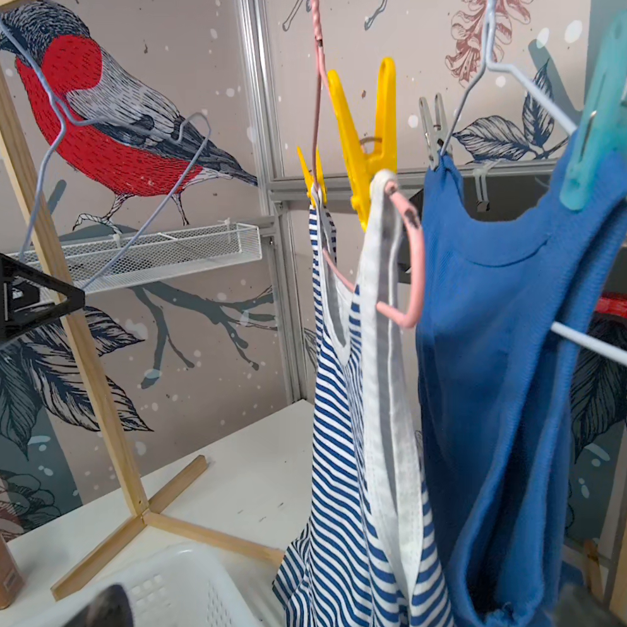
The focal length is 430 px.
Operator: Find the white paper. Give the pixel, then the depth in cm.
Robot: I can't see the white paper here.
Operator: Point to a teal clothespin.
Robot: column 610, row 113
